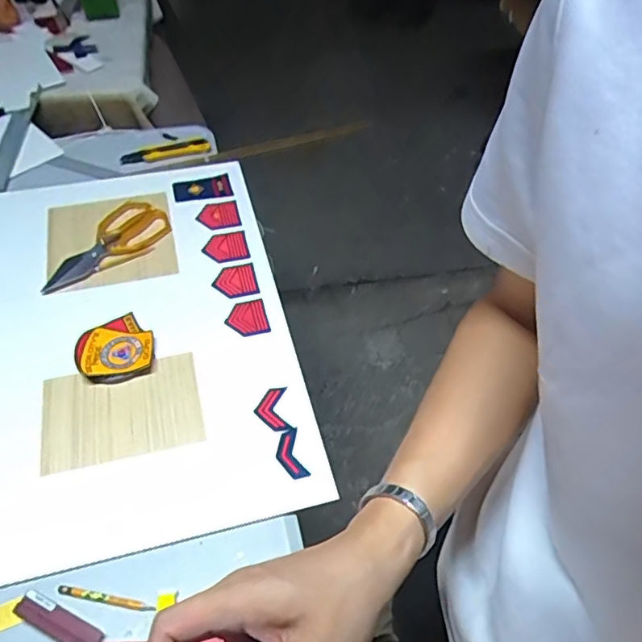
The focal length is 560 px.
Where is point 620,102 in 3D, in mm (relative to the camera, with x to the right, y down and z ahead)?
(126, -92, 236)

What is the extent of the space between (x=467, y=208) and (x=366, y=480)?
116.7cm

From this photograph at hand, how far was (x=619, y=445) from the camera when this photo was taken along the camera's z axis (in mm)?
261

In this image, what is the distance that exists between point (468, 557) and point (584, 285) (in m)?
0.280

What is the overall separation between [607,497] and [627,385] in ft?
0.211

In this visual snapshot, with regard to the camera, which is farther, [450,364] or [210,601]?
[450,364]

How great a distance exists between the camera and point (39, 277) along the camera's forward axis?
4.008ft

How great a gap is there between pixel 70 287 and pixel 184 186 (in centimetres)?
27.7

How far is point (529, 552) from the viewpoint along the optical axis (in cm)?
38.0

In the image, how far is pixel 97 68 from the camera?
1261mm

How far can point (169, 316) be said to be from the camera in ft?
2.594

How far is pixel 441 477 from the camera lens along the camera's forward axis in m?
0.353

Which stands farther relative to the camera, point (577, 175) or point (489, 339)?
point (489, 339)

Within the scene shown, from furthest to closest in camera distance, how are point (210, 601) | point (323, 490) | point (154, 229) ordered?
point (154, 229) → point (323, 490) → point (210, 601)

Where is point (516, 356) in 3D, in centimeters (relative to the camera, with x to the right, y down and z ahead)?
(14.1, 2.5, 40.5)

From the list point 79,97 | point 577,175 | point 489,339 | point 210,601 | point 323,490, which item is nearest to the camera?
point 577,175

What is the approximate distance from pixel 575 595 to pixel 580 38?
319 millimetres

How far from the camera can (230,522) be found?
643 mm

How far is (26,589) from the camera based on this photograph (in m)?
0.584

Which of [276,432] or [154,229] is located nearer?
[276,432]

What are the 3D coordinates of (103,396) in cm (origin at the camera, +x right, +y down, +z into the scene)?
(-28.5, 9.9, 73.5)

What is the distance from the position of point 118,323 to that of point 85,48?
87.2cm

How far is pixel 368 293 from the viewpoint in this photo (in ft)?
6.036
